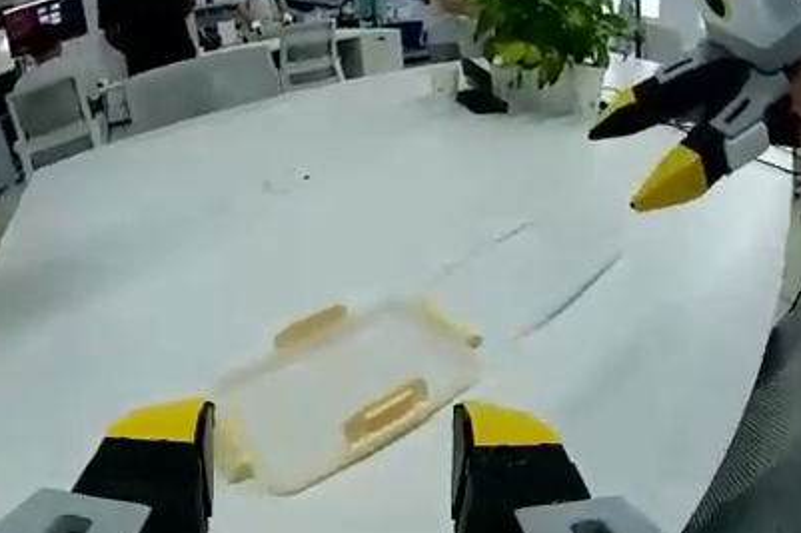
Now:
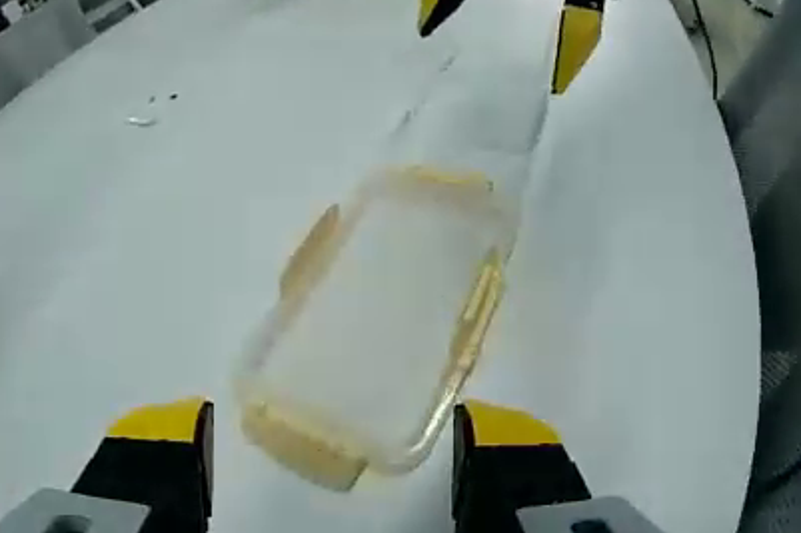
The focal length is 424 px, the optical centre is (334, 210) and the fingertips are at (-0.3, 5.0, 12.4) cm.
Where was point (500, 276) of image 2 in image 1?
[426, 402]
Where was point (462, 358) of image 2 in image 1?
[357, 444]
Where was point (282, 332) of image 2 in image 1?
[262, 374]
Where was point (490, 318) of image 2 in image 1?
[405, 431]
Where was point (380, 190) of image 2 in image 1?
[402, 310]
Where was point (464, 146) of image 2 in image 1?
[481, 303]
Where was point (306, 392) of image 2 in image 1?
[248, 416]
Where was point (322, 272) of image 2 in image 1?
[315, 348]
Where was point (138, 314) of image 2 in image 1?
[189, 320]
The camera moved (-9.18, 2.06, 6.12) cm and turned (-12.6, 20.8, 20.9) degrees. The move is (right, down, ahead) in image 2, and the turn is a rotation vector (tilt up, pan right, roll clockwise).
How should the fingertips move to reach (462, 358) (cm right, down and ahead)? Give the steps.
Match in image 1: (357, 444)
Lens distortion: large, but it has little effect on this depth
Without the rotation = (357, 444) rotated by (12.6, -20.8, -20.9) degrees = (269, 343)
Disparity in x = 269 - 462 = -193 px
Pixels from centre = 269 - 334 = -65 px
Depth = (focal length * move right - pixels from centre * move ahead) / disparity = (424 * (-9.18) - (-65) * 6.12) / (-193) = (-3892.32 - (-397.8)) / (-193) = -3494.52 / (-193) = 18.1 cm
Right of the camera ≈ 5.9 cm
Down from the camera ≈ 6.8 cm
Offset = (right, down, depth) - fingertips = (5.9, 6.8, 18.1) - (-0.3, 5.0, 12.4) = (6.2, 1.8, 5.7) cm
Between the fingers? no
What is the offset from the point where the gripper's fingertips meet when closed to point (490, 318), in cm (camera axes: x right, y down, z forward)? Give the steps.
Match in image 1: (405, 431)
Lens distortion: large, but it has little effect on this depth
Without the rotation = (405, 431) rotated by (12.6, -20.8, -20.9) degrees = (304, 312)
Disparity in x = 304 - 490 = -186 px
Pixels from centre = 304 - 334 = -30 px
Depth = (focal length * move right - pixels from centre * move ahead) / disparity = (424 * (-9.18) - (-30) * 6.12) / (-186) = (-3892.32 - (-183.6)) / (-186) = -3708.72 / (-186) = 19.9 cm
Right of the camera ≈ 7.9 cm
Down from the camera ≈ 5.5 cm
Offset = (right, down, depth) - fingertips = (7.9, 5.5, 19.9) - (-0.3, 5.0, 12.4) = (8.2, 0.5, 7.5) cm
Between the fingers? no
